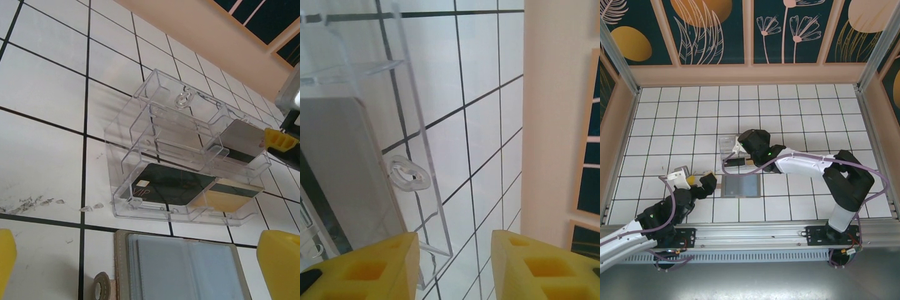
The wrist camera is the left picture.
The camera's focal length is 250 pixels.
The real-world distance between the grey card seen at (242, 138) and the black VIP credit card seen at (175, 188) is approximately 10.6 centimetres.
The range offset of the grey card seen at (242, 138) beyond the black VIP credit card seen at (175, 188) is 4.1 centimetres.
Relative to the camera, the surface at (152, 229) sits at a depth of 24.6 centimetres.
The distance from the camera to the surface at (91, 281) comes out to 18.2 centimetres.
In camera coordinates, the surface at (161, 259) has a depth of 22.1 centimetres.
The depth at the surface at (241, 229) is 33.7 centimetres.
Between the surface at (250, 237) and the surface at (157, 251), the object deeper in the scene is the surface at (250, 237).
